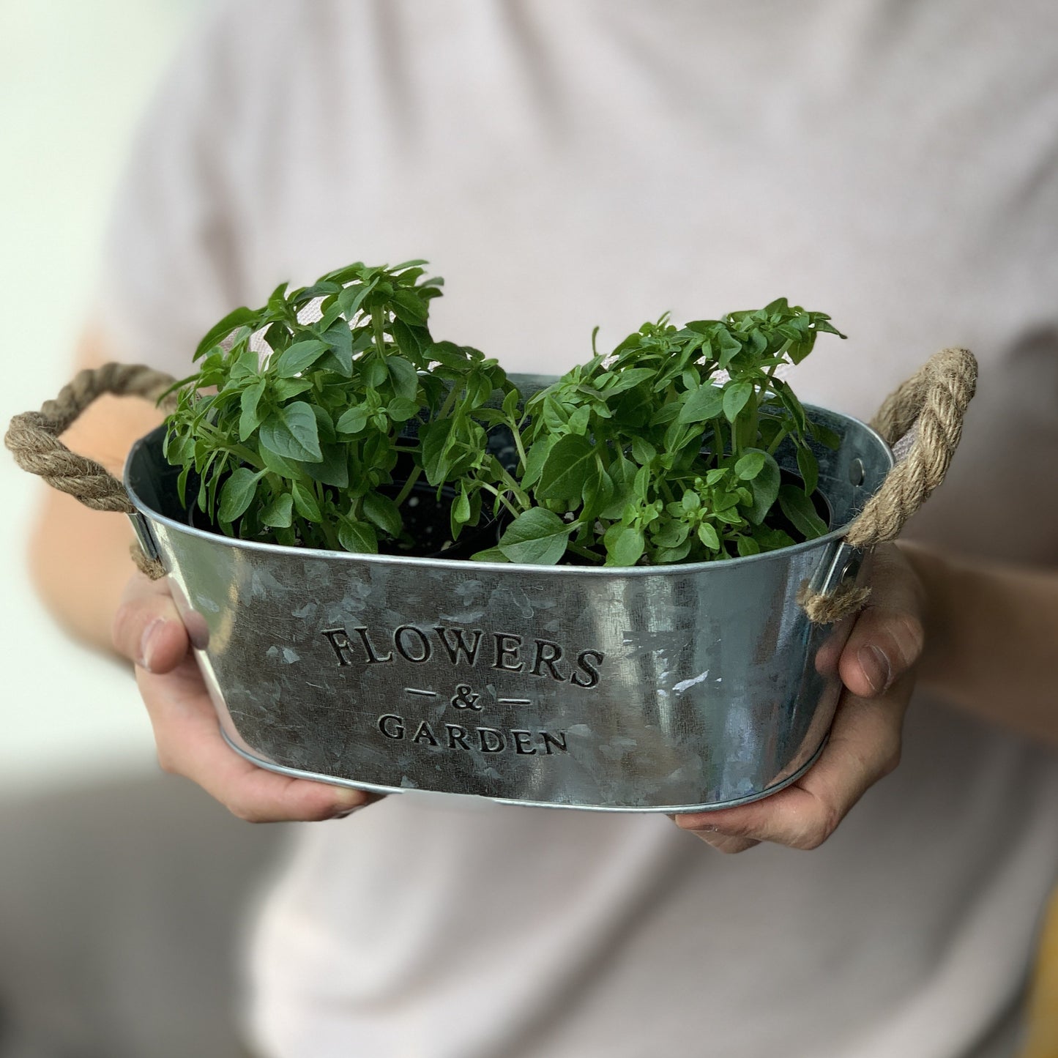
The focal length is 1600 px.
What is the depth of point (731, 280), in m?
0.770
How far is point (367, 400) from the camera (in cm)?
56.7
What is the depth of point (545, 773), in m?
0.589
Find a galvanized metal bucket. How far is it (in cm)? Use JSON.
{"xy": [522, 656], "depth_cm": 56.0}
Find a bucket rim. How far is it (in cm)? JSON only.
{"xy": [492, 568], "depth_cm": 53.8}
